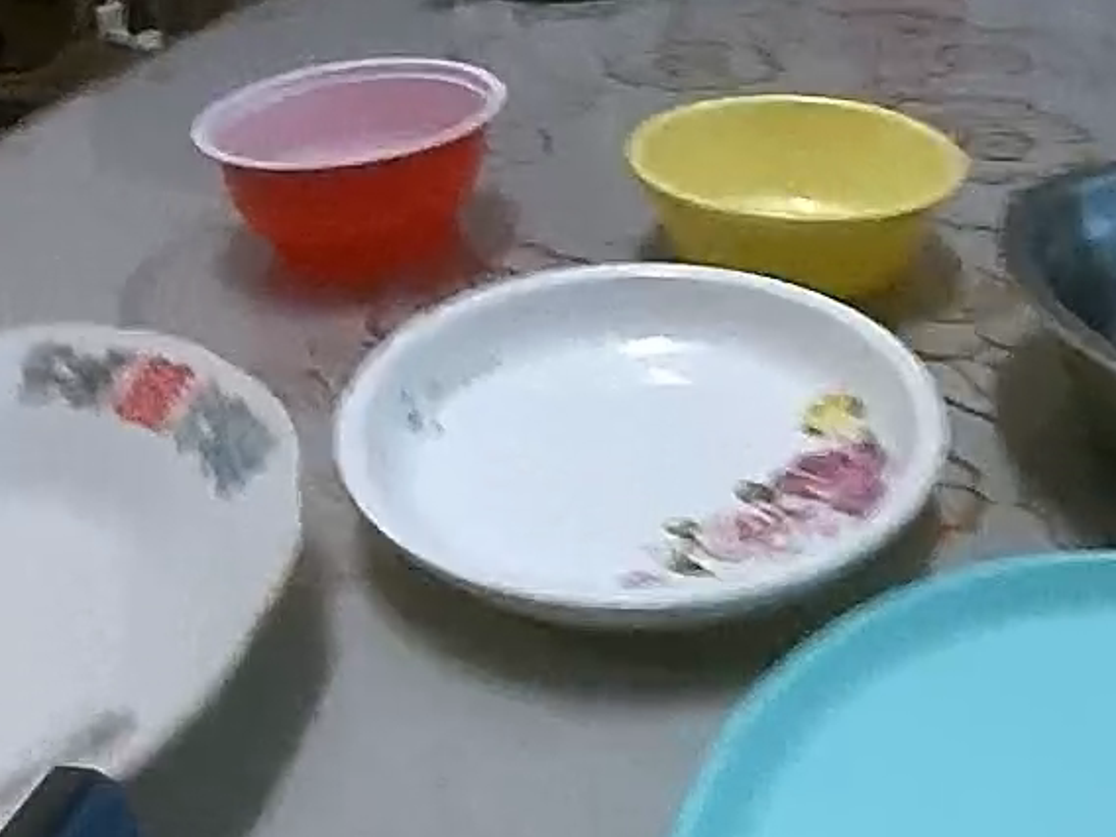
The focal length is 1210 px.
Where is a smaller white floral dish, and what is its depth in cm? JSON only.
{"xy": [643, 441], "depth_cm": 33.1}
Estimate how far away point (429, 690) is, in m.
0.262
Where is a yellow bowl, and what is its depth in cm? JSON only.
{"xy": [861, 175], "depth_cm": 44.6}
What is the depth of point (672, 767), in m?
0.243
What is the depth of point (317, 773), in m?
0.241
